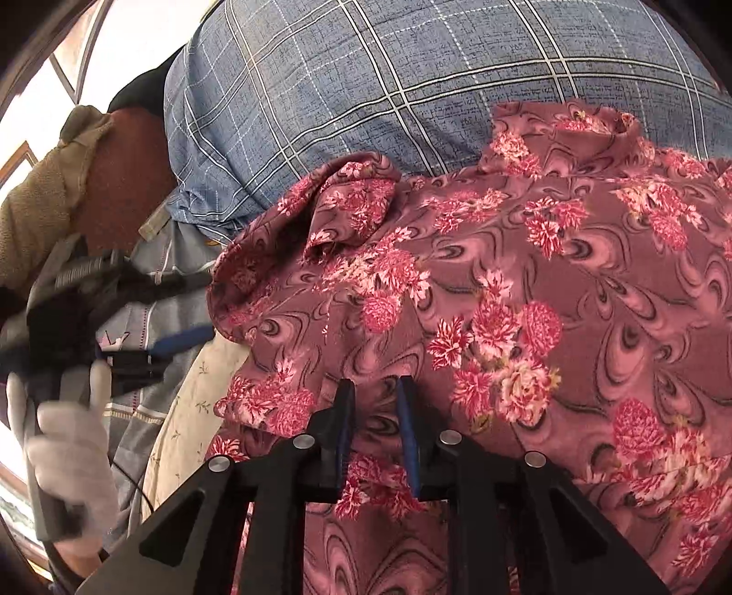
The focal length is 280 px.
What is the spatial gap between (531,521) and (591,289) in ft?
0.311

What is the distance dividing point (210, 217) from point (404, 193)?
1.007 ft

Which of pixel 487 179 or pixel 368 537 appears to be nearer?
pixel 368 537

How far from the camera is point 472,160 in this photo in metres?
0.206

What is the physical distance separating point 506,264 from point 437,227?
0.063 meters

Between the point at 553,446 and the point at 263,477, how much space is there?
0.302 feet

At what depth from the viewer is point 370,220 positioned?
0.668 ft

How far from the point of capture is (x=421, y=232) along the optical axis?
175 millimetres

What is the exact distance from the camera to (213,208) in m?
0.357

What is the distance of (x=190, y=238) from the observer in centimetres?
36.4

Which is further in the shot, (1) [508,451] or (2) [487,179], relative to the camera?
(2) [487,179]

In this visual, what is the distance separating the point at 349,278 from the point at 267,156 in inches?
9.18

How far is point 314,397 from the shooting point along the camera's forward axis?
12.8cm

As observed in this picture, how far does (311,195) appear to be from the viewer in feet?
0.686

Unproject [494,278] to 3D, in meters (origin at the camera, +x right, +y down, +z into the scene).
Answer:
(0.058, -0.015, 0.121)

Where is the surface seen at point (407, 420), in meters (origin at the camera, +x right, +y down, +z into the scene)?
(0.013, 0.036, 0.088)

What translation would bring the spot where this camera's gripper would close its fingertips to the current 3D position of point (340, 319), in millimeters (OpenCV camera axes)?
(-17, -32, 22)

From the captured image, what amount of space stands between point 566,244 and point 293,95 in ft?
0.971

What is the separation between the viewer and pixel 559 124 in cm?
13.8

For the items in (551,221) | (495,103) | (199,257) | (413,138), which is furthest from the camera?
(199,257)

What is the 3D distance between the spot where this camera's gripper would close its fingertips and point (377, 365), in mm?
12

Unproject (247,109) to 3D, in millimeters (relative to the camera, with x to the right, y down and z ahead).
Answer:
(-152, -253, 261)

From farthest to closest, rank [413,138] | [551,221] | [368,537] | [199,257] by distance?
[199,257] > [413,138] > [551,221] > [368,537]

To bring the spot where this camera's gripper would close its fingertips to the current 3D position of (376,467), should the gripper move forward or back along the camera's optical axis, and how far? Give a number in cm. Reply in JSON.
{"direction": "back", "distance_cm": 3.3}

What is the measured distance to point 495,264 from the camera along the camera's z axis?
0.125 meters

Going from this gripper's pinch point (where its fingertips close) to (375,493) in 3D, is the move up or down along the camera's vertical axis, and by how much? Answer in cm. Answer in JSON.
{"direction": "down", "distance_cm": 3.3}
